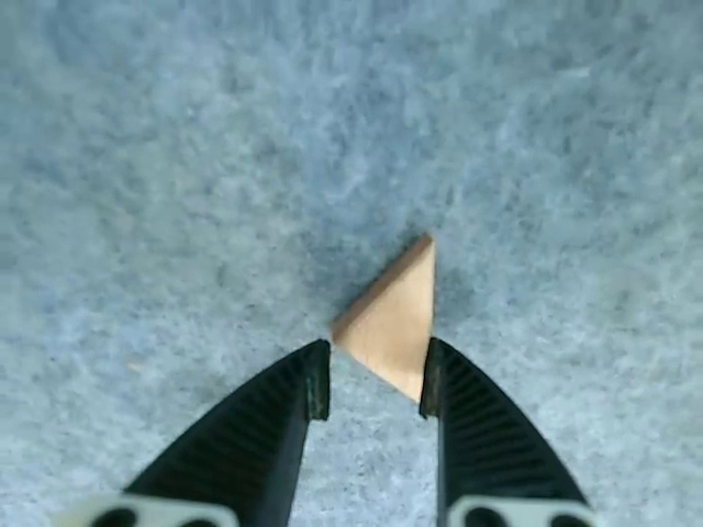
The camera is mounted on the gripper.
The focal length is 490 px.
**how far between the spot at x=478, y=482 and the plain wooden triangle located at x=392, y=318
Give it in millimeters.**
46 mm.

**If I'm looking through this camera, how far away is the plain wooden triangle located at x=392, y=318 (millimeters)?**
120 mm.

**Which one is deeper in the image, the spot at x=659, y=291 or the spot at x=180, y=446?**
The spot at x=659, y=291.

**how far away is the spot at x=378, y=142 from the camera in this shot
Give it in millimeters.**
109 mm.

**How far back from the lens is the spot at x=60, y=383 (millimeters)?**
133 mm.

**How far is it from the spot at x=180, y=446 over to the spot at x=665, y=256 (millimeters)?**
117 mm.

